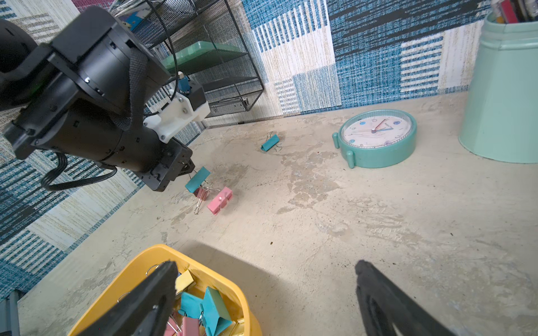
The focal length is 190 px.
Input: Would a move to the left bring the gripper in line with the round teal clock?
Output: no
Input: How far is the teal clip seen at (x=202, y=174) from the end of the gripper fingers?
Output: 0.316 m
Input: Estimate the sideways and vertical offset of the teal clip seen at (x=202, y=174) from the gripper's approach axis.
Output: left: 0.130 m and down: 0.096 m
